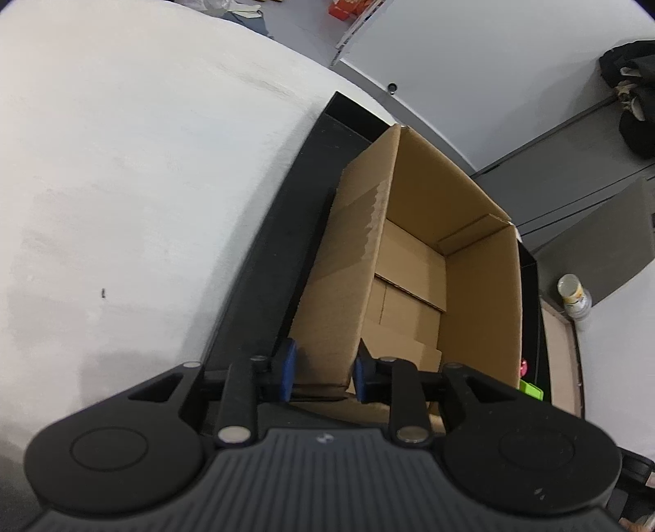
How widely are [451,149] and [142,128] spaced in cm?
150.4

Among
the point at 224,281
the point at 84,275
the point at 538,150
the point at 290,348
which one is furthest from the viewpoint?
the point at 538,150

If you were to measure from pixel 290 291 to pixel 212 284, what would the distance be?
0.06 m

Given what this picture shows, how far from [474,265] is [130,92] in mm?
369

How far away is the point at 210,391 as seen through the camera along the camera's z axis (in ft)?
0.29

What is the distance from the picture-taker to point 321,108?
318 millimetres

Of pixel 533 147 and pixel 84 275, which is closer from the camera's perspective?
pixel 84 275

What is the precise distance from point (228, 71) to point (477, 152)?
1454 mm

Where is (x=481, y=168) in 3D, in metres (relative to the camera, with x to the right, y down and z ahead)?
(0.849, -0.563, 1.415)

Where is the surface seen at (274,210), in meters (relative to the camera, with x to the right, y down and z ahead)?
(-0.041, -0.051, 0.243)

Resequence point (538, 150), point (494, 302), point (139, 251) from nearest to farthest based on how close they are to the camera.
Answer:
1. point (139, 251)
2. point (494, 302)
3. point (538, 150)

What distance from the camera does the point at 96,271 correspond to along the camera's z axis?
16.0 cm

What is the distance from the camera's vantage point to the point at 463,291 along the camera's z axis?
0.27 meters

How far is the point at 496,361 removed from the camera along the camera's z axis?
0.20m

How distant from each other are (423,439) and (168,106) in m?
0.30

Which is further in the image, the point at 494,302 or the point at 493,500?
the point at 494,302

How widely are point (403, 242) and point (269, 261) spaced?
13.5 cm

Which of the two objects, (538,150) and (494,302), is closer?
(494,302)

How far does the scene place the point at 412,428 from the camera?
6.1 cm

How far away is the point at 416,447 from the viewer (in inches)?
2.19

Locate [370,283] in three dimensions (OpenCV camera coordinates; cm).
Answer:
(2.1, 0.5, 14.1)

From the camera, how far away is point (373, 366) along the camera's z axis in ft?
0.35

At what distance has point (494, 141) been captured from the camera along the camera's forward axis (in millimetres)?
1239
